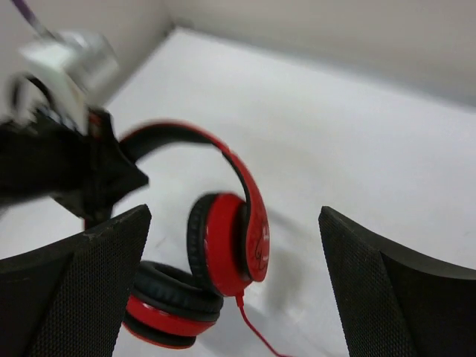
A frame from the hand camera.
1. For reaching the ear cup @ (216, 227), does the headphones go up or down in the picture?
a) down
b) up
b
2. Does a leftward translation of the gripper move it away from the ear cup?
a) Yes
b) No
b
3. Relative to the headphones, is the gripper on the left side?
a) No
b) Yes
a
